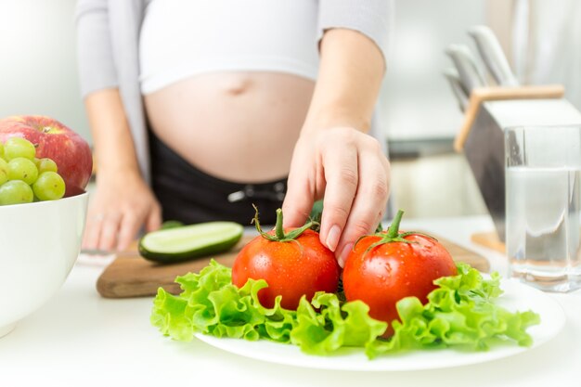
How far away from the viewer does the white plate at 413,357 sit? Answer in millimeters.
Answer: 569
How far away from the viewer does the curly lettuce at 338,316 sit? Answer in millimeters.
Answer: 591
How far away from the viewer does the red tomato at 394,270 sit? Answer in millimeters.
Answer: 611
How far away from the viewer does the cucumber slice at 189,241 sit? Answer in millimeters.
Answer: 914
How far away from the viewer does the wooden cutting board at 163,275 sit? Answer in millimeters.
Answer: 821
